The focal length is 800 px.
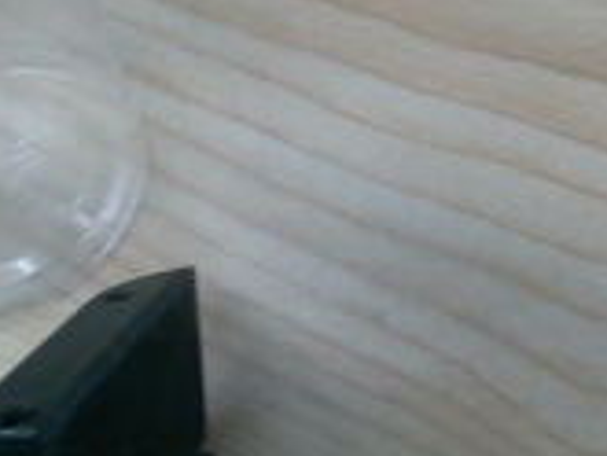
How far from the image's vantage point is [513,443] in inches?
3.82

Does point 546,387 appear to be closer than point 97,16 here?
Yes

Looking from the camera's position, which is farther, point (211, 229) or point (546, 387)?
point (211, 229)

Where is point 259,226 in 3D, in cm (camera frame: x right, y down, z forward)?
(-0.6, 0.0, 12.0)

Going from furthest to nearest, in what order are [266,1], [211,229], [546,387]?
[266,1]
[211,229]
[546,387]

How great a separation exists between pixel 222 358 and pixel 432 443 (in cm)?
3.0

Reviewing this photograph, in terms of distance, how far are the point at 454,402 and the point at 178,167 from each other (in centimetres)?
5.6

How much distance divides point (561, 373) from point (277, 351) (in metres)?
0.038

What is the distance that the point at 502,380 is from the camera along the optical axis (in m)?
0.102

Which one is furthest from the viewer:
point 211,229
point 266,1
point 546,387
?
point 266,1

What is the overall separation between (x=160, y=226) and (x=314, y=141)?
0.027m

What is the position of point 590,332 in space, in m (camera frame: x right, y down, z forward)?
(0.039, 0.014, 0.104)

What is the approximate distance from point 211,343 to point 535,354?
0.044 metres

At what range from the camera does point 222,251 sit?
118 mm

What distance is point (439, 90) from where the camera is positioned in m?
0.129

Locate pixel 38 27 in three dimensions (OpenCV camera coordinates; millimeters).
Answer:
(-45, -34, 148)

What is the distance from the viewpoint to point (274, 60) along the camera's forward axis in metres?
0.137

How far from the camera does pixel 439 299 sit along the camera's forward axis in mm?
109

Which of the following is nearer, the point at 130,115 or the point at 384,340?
the point at 384,340

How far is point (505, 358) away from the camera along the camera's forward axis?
103 mm

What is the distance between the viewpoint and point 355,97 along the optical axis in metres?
0.131

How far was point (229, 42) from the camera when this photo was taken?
0.141m

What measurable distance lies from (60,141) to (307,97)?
0.039 m
